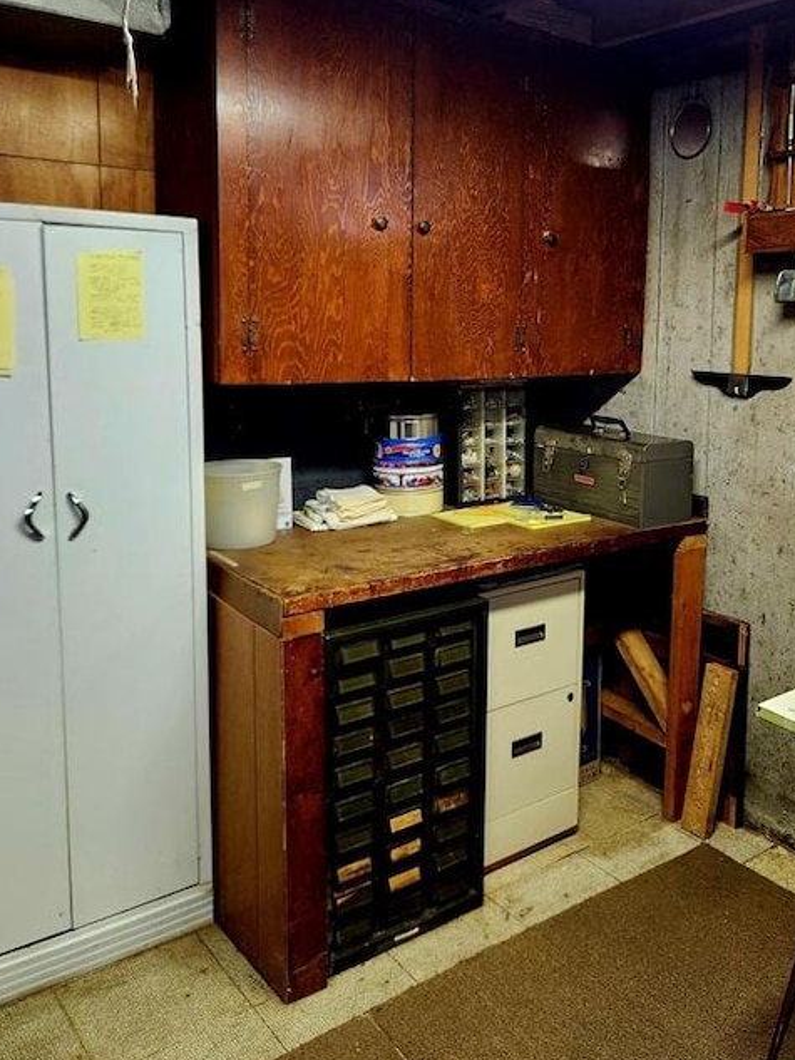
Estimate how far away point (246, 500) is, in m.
2.578
